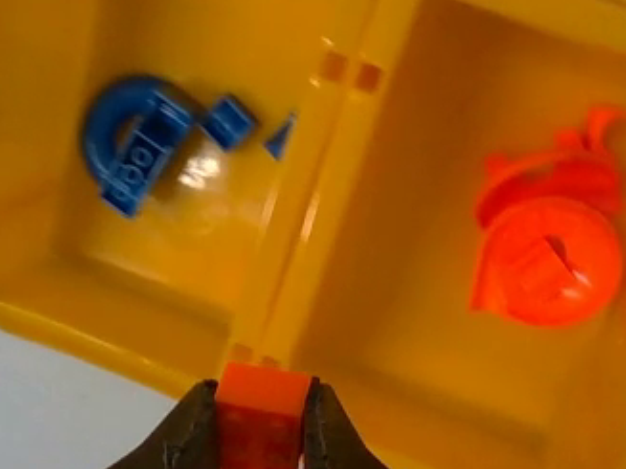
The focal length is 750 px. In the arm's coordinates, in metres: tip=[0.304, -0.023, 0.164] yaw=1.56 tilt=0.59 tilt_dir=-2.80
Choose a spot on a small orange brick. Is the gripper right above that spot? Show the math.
Small orange brick: at (261, 425)
Where the gripper would land: (330, 292)
Gap right in the picture: about 0.004 m
Gap up in the picture: about 0.003 m
Picture right, in the arm's axes = (cos(yaw), sin(yaw)) = (cos(1.56), sin(1.56)) = (0.011, 1.000)
Picture up, in the arm's axes = (-sin(yaw), cos(yaw)) = (-1.000, 0.011)
Move = gap right * picture right + gap up * picture up = 0.004 * (0.011, 1.000) + 0.003 * (-1.000, 0.011) = (-0.003, 0.004) m
New position = tip + move = (0.304, -0.023) + (-0.003, 0.004) = (0.301, -0.019) m
Distance to move = sqrt((-0.003)^2 + 0.004^2) = 0.005 m
Lined up (within 0.02 m)? 0.005 < 0.02, so yes
